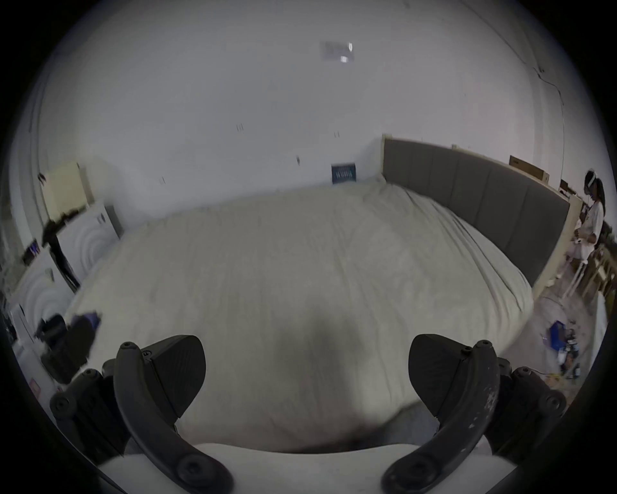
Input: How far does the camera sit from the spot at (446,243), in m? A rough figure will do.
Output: 0.49 m
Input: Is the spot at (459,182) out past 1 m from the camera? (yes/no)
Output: No
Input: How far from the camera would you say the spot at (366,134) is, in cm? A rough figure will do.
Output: 106 cm
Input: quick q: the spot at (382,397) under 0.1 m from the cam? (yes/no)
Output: No
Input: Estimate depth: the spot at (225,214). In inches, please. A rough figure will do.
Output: 35 in
